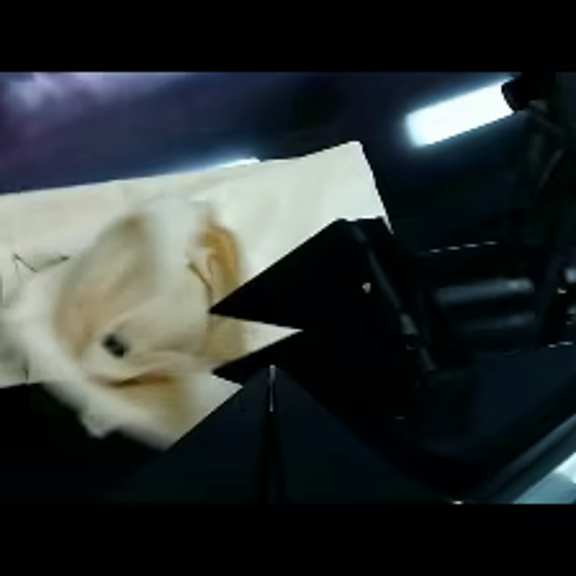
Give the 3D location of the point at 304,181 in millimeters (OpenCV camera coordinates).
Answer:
(32, -102, 541)

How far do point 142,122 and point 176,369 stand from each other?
19.6 cm

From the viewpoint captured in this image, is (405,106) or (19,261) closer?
(19,261)

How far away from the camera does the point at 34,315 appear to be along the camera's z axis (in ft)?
1.37

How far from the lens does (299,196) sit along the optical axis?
53.8cm

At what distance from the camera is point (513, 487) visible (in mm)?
628

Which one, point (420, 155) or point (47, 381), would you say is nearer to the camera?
point (47, 381)

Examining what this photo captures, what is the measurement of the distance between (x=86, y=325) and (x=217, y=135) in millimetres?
194

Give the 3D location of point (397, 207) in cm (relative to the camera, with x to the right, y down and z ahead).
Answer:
(12.2, -8.7, 58.7)

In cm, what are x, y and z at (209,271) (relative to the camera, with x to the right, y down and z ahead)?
(-4.6, -2.1, 48.2)

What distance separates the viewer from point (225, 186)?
50.5 cm

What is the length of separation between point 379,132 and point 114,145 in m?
0.25

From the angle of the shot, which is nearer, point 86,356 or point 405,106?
point 86,356

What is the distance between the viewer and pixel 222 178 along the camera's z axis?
510 millimetres

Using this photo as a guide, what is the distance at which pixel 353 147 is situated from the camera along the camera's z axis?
56.6 cm

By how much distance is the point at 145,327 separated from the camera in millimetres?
446

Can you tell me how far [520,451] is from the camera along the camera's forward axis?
25.29 inches

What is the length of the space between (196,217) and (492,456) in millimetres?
388

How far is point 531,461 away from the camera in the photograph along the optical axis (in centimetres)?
65.0

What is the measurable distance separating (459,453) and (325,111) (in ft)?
1.15

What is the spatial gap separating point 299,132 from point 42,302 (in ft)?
0.88
